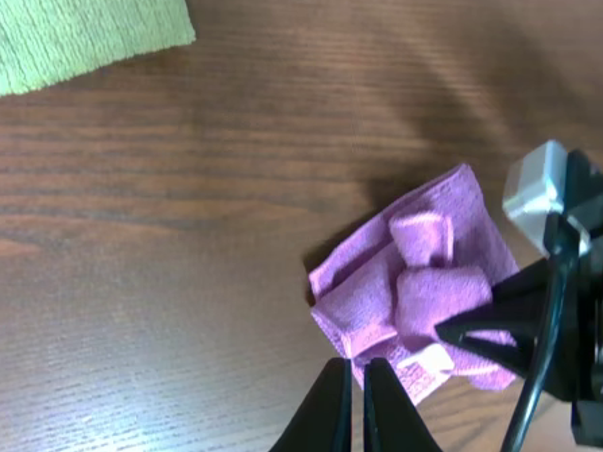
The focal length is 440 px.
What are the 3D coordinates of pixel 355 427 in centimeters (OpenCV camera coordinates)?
(3.7, 13.8, 29.8)

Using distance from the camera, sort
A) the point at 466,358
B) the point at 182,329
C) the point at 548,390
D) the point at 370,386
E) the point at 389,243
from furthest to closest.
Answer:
1. the point at 389,243
2. the point at 182,329
3. the point at 466,358
4. the point at 548,390
5. the point at 370,386

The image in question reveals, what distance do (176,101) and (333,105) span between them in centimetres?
10.9

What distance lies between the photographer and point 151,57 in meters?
0.294

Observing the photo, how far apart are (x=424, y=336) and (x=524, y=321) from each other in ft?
0.225

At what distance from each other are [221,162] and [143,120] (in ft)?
0.176

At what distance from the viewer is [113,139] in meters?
0.284

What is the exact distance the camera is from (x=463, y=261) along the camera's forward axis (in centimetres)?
27.9

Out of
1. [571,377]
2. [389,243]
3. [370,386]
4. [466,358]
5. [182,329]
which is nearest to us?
[370,386]

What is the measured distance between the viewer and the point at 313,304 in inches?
11.97

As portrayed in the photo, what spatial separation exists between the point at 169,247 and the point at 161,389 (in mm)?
86

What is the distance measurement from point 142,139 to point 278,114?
0.090m

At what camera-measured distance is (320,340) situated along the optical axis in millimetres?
303

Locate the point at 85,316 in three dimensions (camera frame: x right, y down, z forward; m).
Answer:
(-0.124, 0.053, 0.271)

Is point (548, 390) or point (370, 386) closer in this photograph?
point (370, 386)

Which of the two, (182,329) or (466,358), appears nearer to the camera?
(466,358)

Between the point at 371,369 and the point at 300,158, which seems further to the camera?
the point at 300,158

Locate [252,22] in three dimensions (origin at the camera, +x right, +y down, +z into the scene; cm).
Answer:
(-3.3, -14.4, 31.4)

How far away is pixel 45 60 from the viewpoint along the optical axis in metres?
0.249

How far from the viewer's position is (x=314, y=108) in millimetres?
319

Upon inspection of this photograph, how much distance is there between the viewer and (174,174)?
0.291m

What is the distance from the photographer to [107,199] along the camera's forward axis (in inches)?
11.03

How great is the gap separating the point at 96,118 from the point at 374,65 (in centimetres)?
19.7
